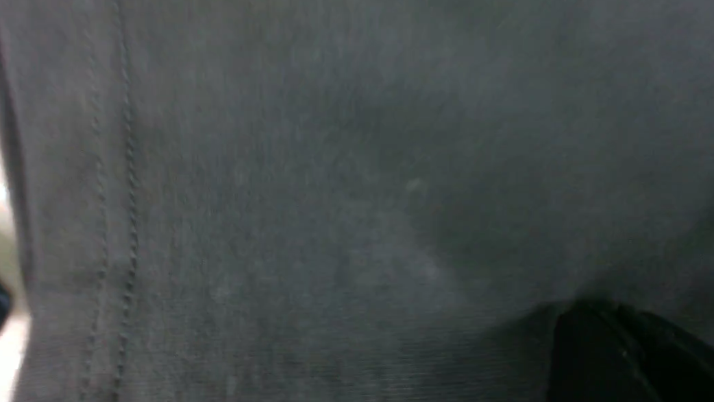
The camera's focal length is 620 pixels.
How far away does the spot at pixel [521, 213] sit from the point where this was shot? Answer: 4.9 inches
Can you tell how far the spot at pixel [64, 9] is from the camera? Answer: 4.8 inches
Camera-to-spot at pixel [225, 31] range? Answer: 4.8 inches
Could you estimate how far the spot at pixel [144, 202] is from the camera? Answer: 5.0 inches
